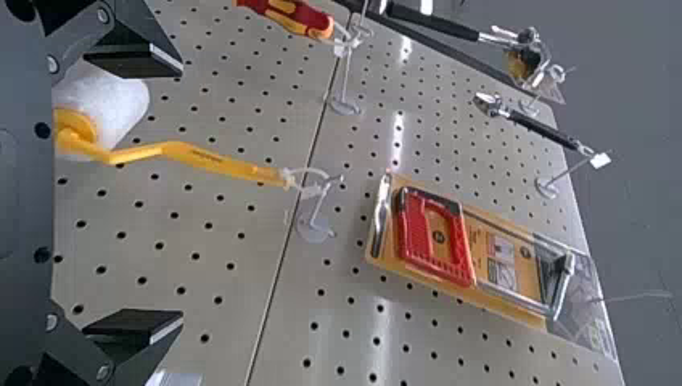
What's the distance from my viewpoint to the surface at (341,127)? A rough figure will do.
The camera is 16 inches from the surface at (341,127).

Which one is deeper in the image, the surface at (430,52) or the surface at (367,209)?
The surface at (430,52), by depth.

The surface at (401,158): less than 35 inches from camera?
yes

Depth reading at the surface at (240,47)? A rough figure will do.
It's 17 inches away.

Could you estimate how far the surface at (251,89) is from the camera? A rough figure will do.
Its depth is about 16 inches.

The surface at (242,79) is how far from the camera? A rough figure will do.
16 inches, roughly.

